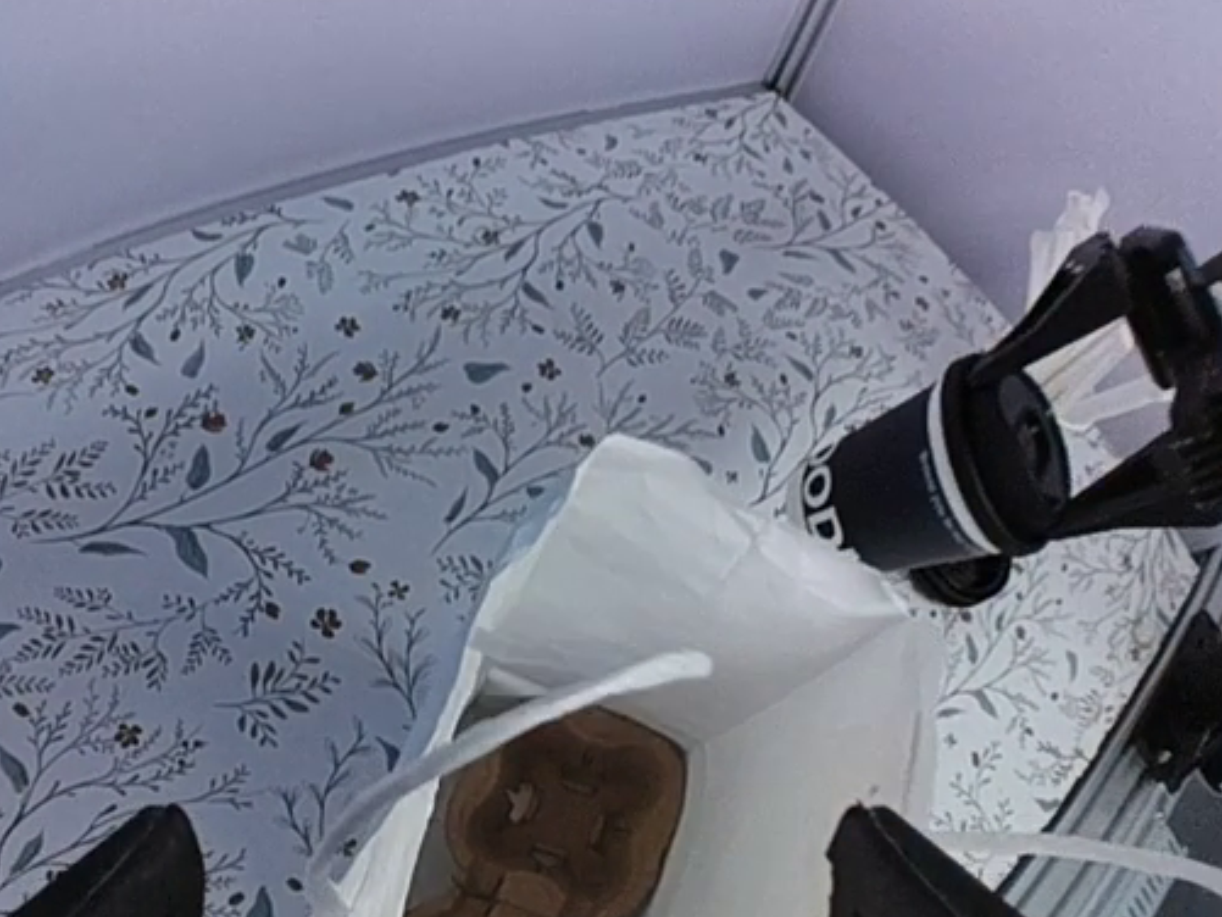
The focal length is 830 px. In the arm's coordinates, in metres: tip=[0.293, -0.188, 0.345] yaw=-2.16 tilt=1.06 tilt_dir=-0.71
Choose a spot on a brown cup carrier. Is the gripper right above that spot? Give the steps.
Brown cup carrier: pixel (559, 823)
Spot straight below the gripper: (369, 914)
Gap right in the image ~ 0.088 m
Gap up in the image ~ 0.048 m
Image right, in the arm's axes = (cos(yaw), sin(yaw)) = (cos(-2.16), sin(-2.16)) = (-0.556, -0.831)
Image up, in the arm's axes = (-sin(yaw), cos(yaw)) = (0.831, -0.556)
Move = gap right * image right + gap up * image up = 0.088 * (-0.556, -0.831) + 0.048 * (0.831, -0.556) = (-0.009, -0.100) m
Target = tip + move = (0.293, -0.188) + (-0.009, -0.100) = (0.284, -0.288) m
Length of the move = sqrt((-0.009)**2 + (-0.100)**2) = 0.100 m
Lined up (within 0.02 m)? 0.100 >= 0.02, so no
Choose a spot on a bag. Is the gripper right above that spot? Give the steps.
Bag: pixel (732, 632)
Spot straight below the gripper: (369, 914)
Gap right in the image ~ 0.106 m
Gap up in the image ~ 0.089 m
Image right, in the arm's axes = (cos(yaw), sin(yaw)) = (cos(-2.16), sin(-2.16)) = (-0.556, -0.831)
Image up, in the arm's axes = (-sin(yaw), cos(yaw)) = (0.831, -0.556)
Move = gap right * image right + gap up * image up = 0.106 * (-0.556, -0.831) + 0.089 * (0.831, -0.556) = (0.015, -0.138) m
Target = tip + move = (0.293, -0.188) + (0.015, -0.138) = (0.308, -0.326) m
Length of the move = sqrt(0.015**2 + (-0.138)**2) = 0.139 m
Lined up (within 0.02 m)? 0.139 >= 0.02, so no
